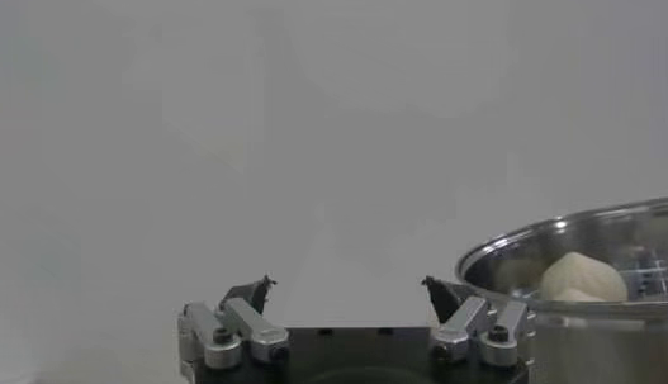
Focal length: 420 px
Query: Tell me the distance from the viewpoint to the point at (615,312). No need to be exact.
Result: 236 mm
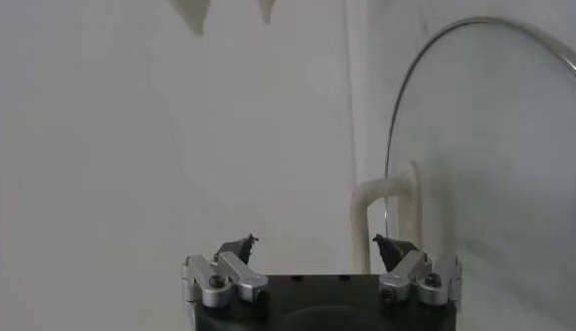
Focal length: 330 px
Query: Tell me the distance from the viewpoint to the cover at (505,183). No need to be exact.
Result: 169 mm
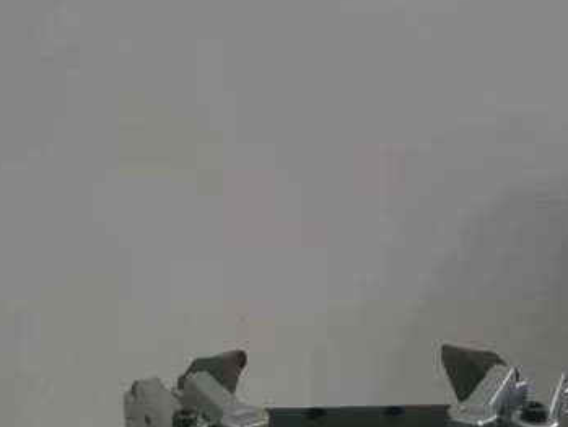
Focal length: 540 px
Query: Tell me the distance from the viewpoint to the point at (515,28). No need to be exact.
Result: 594 mm
